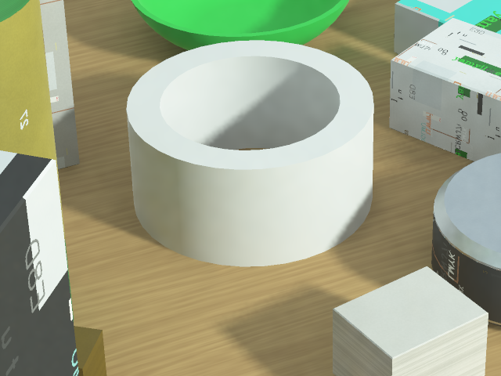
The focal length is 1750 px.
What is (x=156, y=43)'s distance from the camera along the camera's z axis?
876 mm

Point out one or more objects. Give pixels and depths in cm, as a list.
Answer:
- block [410, 330]: 63.2 cm

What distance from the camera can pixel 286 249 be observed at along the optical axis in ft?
2.350

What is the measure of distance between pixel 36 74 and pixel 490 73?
0.785ft

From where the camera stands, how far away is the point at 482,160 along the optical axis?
0.716 metres

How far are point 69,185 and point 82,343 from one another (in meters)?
0.142

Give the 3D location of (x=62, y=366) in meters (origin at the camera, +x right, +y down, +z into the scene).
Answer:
(-0.056, 0.053, 0.520)

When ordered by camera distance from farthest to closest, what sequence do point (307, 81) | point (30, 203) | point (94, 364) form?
1. point (307, 81)
2. point (94, 364)
3. point (30, 203)

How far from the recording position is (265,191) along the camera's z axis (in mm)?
698

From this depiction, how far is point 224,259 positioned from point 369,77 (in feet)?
0.538

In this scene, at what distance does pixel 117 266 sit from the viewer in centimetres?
72.2

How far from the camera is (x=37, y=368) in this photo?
1.648ft

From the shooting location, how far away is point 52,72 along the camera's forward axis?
75.5cm

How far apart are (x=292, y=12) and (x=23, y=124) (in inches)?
11.93

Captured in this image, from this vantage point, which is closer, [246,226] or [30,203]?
[30,203]

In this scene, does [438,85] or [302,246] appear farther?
[438,85]

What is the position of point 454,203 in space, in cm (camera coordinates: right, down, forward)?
(8.1, 0.6, 69.2)

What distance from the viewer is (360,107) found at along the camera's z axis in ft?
2.389
